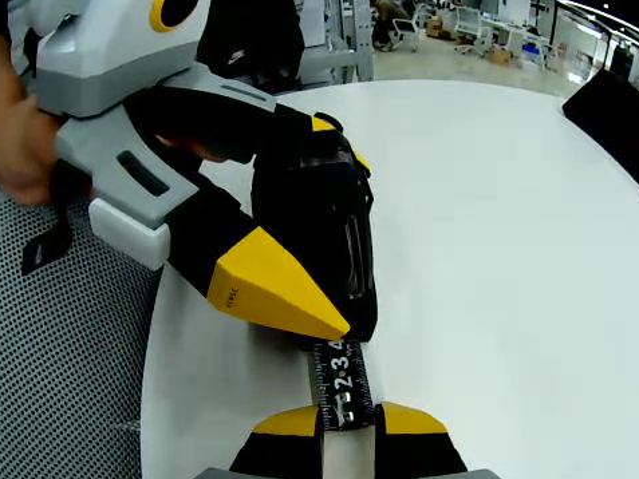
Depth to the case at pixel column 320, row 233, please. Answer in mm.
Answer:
111
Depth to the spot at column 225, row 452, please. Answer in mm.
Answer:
113
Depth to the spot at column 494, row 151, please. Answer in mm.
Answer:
237
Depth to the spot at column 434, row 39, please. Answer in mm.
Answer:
3036
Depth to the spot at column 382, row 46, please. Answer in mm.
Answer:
2887
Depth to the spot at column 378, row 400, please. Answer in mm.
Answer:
123
